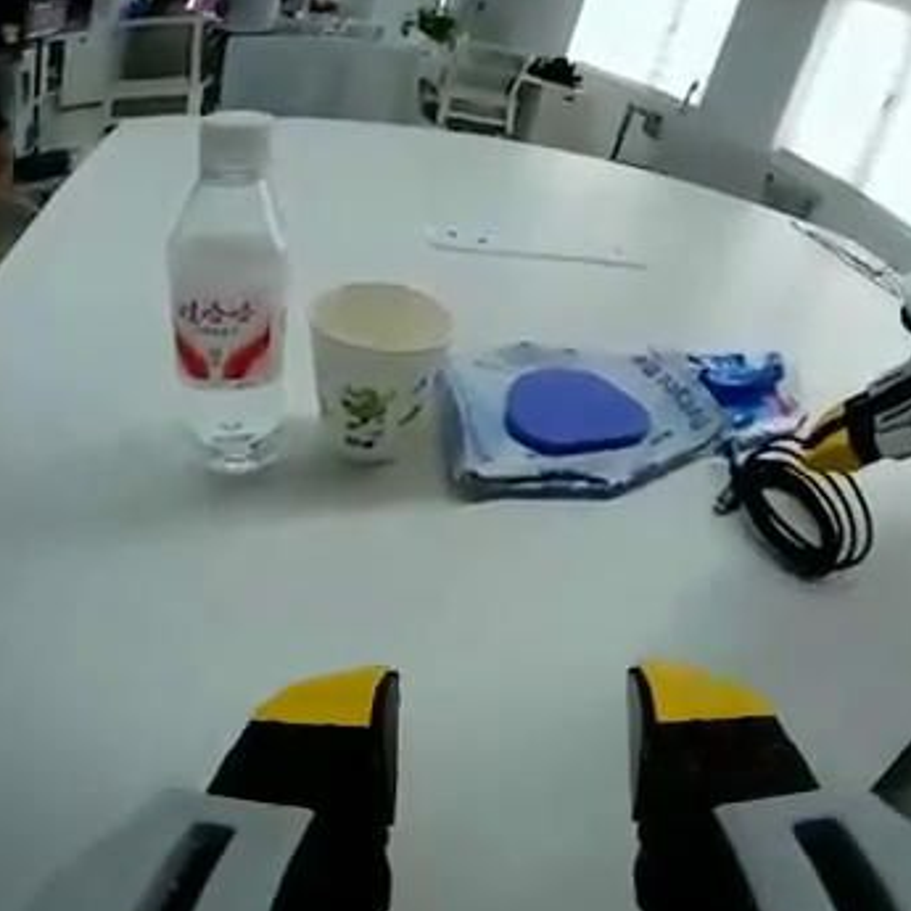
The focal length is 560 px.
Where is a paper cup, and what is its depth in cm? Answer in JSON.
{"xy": [368, 426], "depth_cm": 27.8}
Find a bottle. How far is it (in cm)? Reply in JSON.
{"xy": [225, 241], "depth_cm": 18.9}
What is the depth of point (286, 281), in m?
0.222
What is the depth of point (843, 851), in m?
0.045
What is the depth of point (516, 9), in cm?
416.4
